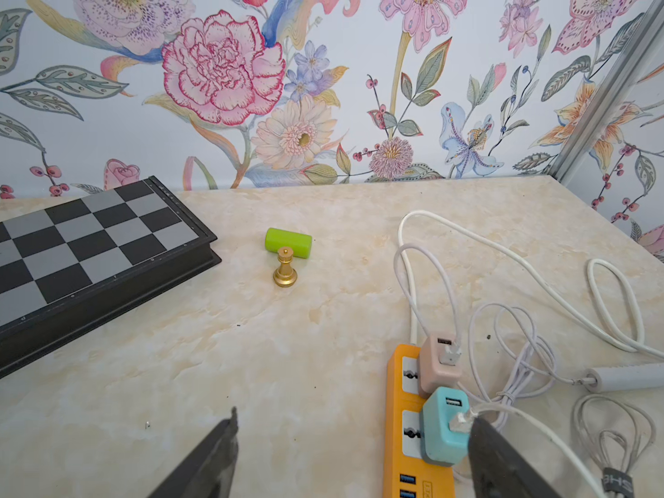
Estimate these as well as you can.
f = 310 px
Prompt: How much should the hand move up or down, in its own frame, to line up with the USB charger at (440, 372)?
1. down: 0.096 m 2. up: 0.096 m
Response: 1. down: 0.096 m

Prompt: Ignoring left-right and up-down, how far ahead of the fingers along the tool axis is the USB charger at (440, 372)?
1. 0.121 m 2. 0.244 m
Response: 1. 0.121 m

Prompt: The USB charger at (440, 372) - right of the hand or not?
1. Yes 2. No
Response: 1. Yes

